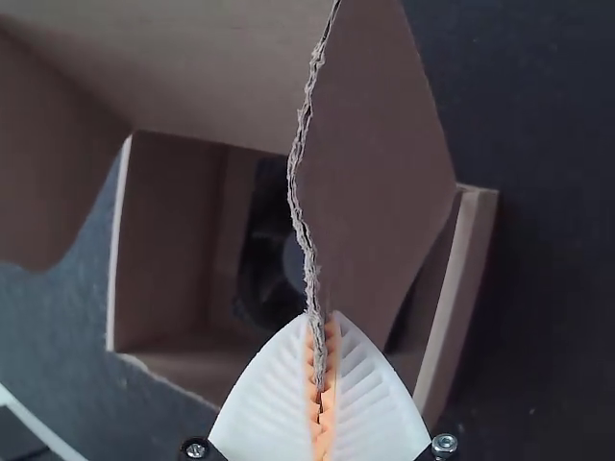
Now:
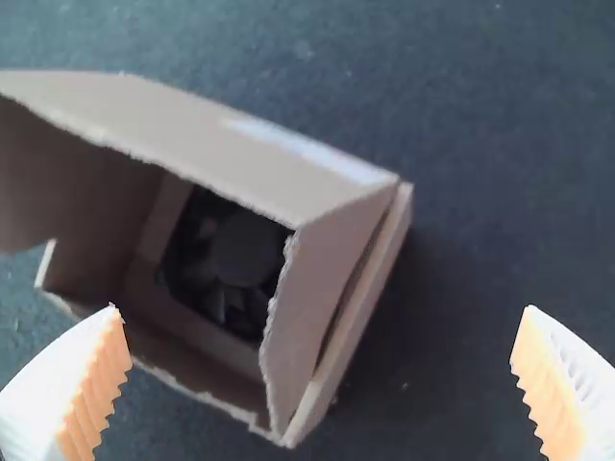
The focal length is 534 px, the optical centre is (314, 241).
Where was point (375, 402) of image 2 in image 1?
[499, 437]
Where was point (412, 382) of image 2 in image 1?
[535, 414]
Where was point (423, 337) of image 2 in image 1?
[544, 367]
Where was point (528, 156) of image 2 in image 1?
out of view
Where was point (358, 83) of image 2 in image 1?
[432, 75]
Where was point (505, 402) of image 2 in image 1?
out of view
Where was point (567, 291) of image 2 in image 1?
out of view
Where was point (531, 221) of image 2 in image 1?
out of view
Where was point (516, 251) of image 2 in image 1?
out of view
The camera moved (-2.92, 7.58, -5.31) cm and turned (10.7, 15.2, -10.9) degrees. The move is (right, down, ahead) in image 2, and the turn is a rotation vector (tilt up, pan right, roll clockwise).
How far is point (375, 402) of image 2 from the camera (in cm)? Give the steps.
Match in image 1: (499, 437)
Lens distortion: too large to triangulate
Depth ~ 31.3 cm
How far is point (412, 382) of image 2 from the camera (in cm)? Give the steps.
Match in image 1: (535, 414)
Lens distortion: too large to triangulate
Depth ~ 31.1 cm
